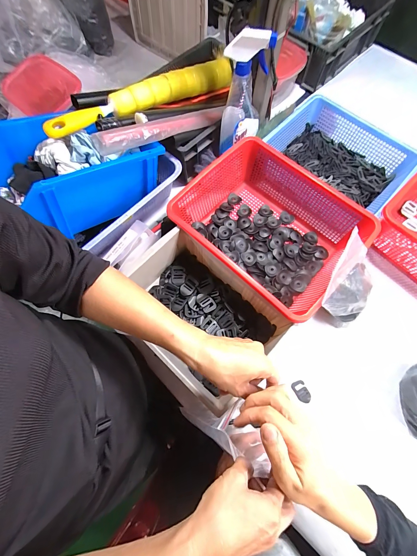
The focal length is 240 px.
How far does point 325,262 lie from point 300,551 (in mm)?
562

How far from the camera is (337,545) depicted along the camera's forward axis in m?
0.42

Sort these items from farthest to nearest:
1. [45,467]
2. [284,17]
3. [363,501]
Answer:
[284,17] → [363,501] → [45,467]

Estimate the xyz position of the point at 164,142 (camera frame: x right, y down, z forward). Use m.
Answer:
(-0.095, -0.290, 0.520)

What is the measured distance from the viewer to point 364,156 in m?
0.63

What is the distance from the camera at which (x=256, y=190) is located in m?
0.62

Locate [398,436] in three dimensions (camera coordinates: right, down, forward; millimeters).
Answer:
(344, 287, 441)

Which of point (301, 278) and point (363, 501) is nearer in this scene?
point (363, 501)

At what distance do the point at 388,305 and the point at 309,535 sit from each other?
0.46 meters

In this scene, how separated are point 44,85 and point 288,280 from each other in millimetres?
872

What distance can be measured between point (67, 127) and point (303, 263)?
1.826 ft

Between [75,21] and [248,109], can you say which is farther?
[75,21]

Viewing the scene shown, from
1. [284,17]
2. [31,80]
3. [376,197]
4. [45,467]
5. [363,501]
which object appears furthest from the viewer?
[31,80]

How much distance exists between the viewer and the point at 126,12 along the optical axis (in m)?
0.92

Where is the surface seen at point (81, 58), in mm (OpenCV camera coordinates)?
(-358, -620, 686)

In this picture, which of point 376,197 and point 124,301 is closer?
point 124,301

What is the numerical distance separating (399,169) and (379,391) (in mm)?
519

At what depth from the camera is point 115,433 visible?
0.30 meters

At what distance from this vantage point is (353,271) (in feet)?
1.41

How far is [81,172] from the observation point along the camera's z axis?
1.365 feet

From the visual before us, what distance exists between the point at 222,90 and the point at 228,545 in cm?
89.7

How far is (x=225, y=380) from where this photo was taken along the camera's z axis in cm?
27.3

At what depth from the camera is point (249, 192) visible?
0.63m
